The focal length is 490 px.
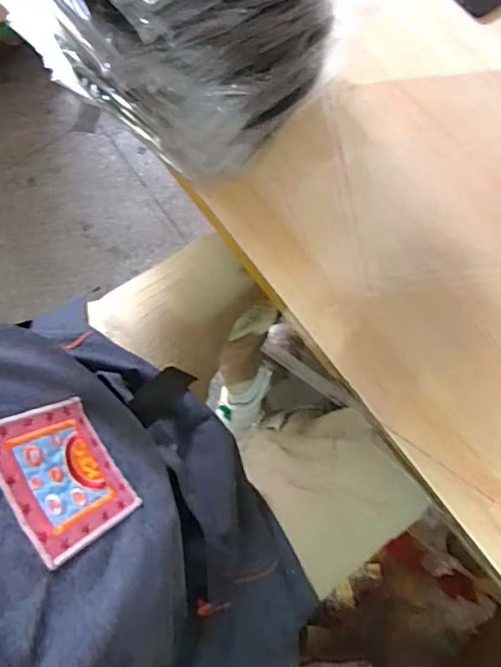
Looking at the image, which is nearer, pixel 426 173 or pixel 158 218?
pixel 426 173

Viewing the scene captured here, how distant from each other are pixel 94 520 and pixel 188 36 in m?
0.331

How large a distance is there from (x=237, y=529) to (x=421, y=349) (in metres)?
0.269

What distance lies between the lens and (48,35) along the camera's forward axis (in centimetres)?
52.8

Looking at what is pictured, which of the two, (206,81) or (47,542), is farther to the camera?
(206,81)

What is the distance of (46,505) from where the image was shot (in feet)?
0.958

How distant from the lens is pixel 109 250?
1420 mm

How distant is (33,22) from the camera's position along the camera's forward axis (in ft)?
1.664

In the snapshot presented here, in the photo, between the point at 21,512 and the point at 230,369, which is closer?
the point at 21,512

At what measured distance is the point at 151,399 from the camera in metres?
0.492

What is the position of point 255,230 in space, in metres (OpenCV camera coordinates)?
(0.007, -0.128, 0.575)

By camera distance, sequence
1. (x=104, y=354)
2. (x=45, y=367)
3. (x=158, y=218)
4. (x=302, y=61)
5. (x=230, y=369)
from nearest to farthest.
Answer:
(x=45, y=367) → (x=302, y=61) → (x=104, y=354) → (x=230, y=369) → (x=158, y=218)

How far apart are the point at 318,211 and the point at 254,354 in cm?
33.6

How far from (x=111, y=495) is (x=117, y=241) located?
119.2 cm

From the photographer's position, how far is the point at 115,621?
0.275 meters

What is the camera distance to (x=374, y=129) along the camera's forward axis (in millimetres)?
591

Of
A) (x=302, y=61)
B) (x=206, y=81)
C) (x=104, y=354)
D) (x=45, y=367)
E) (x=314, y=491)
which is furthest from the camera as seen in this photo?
(x=314, y=491)

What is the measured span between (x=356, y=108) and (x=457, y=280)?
9.99 inches

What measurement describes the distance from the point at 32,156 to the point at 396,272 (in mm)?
1320

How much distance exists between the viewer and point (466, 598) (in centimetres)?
111.3

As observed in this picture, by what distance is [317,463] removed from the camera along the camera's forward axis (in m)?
0.616

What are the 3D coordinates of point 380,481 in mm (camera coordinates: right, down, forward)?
(150, 159, 589)

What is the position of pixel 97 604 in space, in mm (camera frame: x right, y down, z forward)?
(-75, 130, 277)
